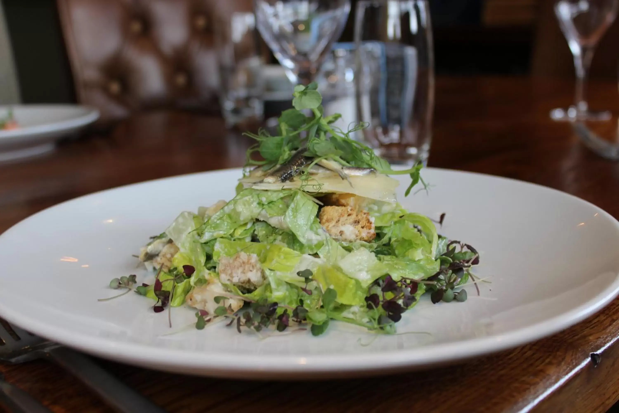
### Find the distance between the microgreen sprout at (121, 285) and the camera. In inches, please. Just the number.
15

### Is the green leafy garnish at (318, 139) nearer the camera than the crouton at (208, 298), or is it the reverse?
crouton

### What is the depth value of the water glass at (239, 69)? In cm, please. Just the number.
93

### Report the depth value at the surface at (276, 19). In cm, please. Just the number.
68

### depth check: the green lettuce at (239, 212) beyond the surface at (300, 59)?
Nope

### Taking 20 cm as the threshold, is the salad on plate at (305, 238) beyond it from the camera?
Yep

